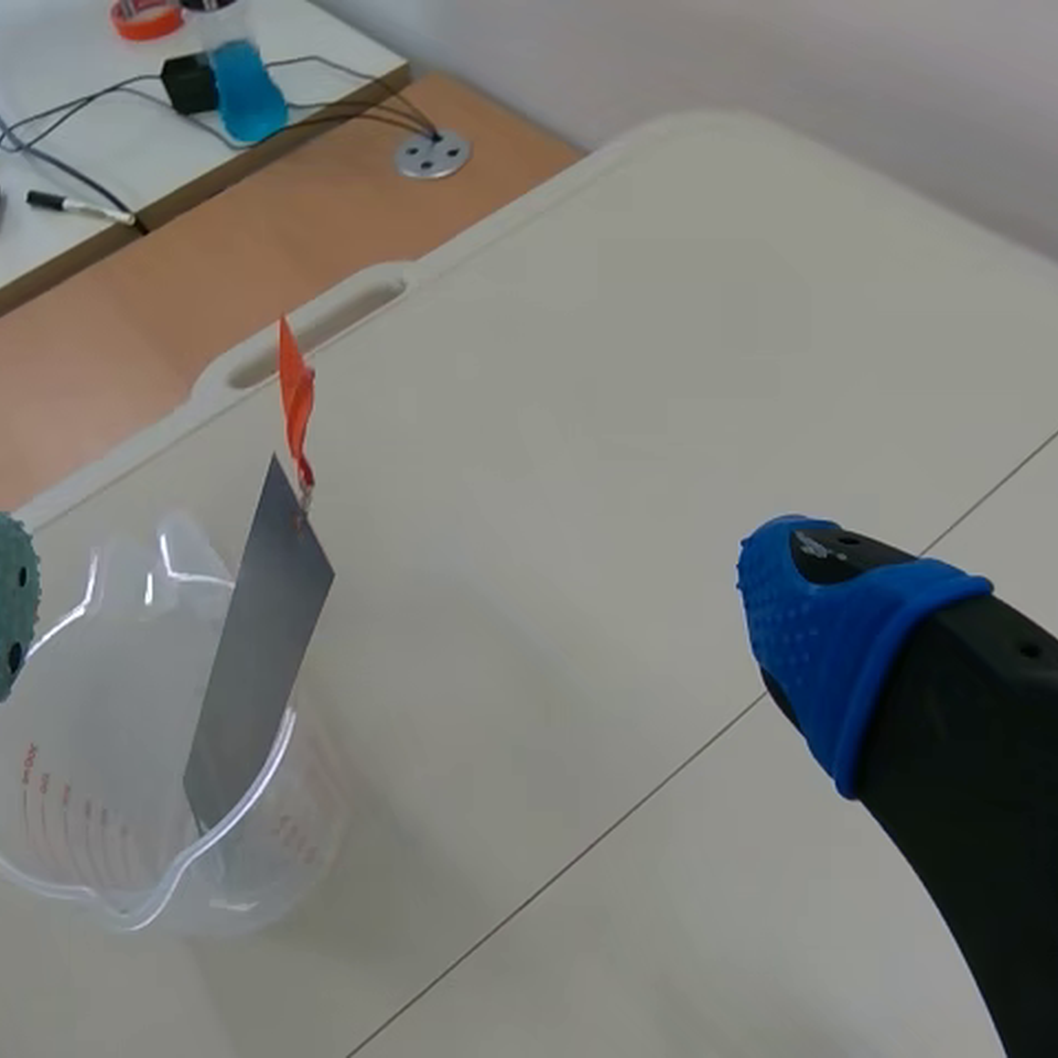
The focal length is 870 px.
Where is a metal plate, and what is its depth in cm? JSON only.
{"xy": [424, 159], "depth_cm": 84.0}
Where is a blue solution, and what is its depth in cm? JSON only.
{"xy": [252, 109], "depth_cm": 86.9}
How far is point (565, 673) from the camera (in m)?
0.31
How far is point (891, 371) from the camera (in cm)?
36.7
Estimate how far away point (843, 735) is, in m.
0.10
